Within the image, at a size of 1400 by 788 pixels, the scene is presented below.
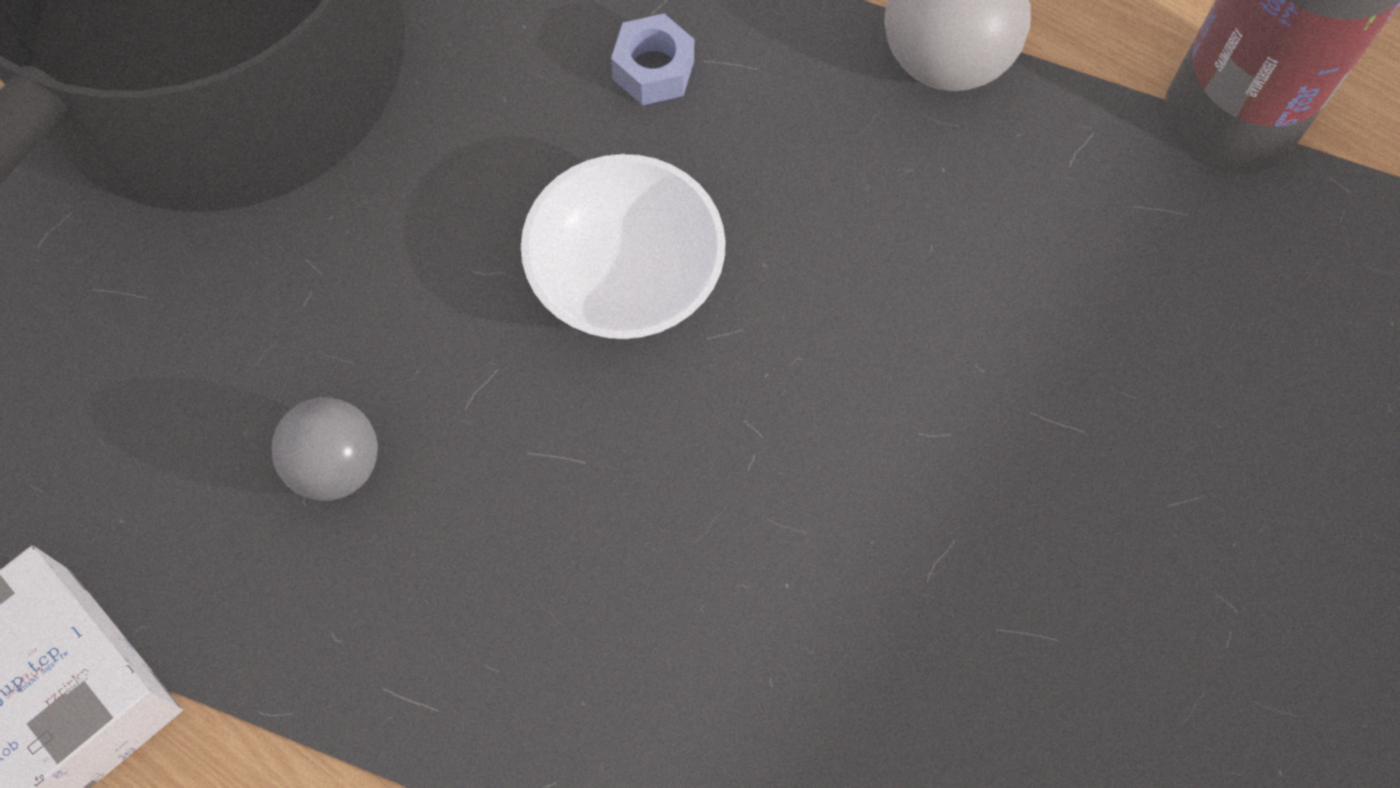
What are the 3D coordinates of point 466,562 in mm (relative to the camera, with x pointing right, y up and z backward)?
(-91, -66, -607)

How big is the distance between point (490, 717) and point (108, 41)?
345 mm

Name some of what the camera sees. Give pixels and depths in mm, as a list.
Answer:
- ball (324, 449): 583 mm

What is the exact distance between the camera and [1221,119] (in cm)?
64.3

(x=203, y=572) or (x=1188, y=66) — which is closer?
(x=203, y=572)

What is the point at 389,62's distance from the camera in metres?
0.665

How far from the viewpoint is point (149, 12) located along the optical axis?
2.264ft

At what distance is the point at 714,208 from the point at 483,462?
0.139 meters

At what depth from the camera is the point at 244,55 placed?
683mm

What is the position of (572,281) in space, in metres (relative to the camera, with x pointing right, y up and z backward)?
(-0.053, 0.047, -0.645)

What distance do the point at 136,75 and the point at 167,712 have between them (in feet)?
0.922

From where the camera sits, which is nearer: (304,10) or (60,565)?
(60,565)

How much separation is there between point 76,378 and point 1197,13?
51.1 cm

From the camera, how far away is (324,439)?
58.3cm

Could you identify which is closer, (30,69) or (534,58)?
(30,69)

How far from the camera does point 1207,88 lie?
637 mm

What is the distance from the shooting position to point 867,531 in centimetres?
61.4

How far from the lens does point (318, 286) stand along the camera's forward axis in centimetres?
64.8
